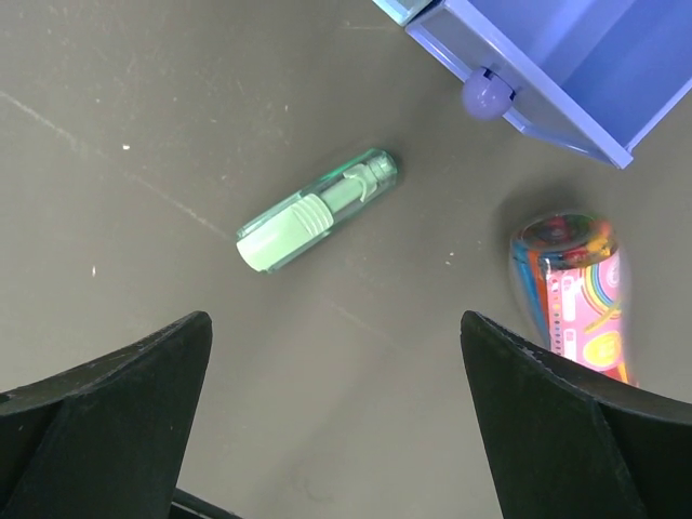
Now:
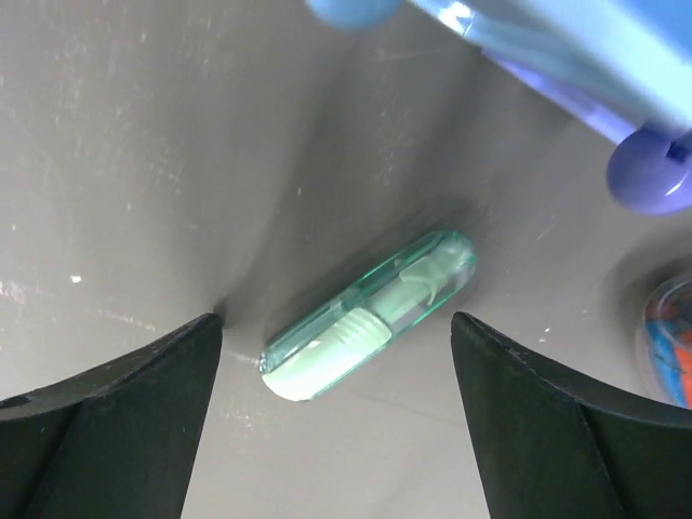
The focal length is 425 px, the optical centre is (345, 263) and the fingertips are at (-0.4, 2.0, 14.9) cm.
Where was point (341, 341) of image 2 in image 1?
[297, 219]
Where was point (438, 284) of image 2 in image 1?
[369, 185]
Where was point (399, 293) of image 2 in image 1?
[341, 187]
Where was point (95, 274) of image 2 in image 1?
[140, 145]
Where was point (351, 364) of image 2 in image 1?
[303, 242]
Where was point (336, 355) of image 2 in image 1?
[292, 230]
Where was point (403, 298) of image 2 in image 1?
[344, 192]
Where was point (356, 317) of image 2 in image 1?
[310, 201]
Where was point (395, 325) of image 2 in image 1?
[337, 214]
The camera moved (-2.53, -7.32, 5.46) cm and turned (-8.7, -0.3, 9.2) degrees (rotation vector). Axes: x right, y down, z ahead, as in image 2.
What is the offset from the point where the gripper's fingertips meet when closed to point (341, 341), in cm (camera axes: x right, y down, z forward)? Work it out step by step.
Same point in image 1: (297, 219)
Lens distortion: small
Corrected for the turn = (297, 219) rotated by (8.7, 0.3, -9.2) degrees = (286, 161)
Disparity in y = 161 − 341 = -180 px
Pixels from centre = 161 − 263 = -102 px
Depth = (focal length × move down − pixels from centre × move ahead) ÷ disparity = (425 × (-7.32) − (-102) × 5.46) ÷ (-180) = (-3111 − (-556.92)) ÷ (-180) = -2554.08 ÷ (-180) = 14.2 cm
Right of the camera = (x − centre x) × depth ÷ focal length = (341 − 345) × 14.2 ÷ 425 = -0.1 cm
Down from the camera = (y − centre y) × depth ÷ focal length = (341 − 263) × 14.2 ÷ 425 = 2.6 cm
Offset = (right, down, depth) − fingertips = (-0.1, 2.6, 14.2) − (-0.4, 2.0, 14.9) = (0.3, 0.6, -0.7) cm
Between the fingers? yes
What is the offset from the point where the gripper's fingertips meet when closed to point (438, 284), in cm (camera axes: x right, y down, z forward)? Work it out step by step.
Same point in image 1: (369, 185)
Lens distortion: small
Corrected for the turn = (369, 185) rotated by (8.7, 0.3, -9.2) degrees = (354, 113)
Disparity in y = 113 − 284 = -171 px
Pixels from centre = 113 − 263 = -150 px
Depth = (focal length × move down − pixels from centre × move ahead) ÷ disparity = (425 × (-7.32) − (-150) × 5.46) ÷ (-171) = (-3111 − (-819)) ÷ (-171) = -2292 ÷ (-171) = 13.4 cm
Right of the camera = (x − centre x) × depth ÷ focal length = (438 − 345) × 13.4 ÷ 425 = 2.9 cm
Down from the camera = (y − centre y) × depth ÷ focal length = (284 − 263) × 13.4 ÷ 425 = 0.7 cm
Offset = (right, down, depth) − fingertips = (2.9, 0.7, 13.4) − (-0.4, 2.0, 14.9) = (3.3, -1.3, -1.5) cm
Between the fingers? no
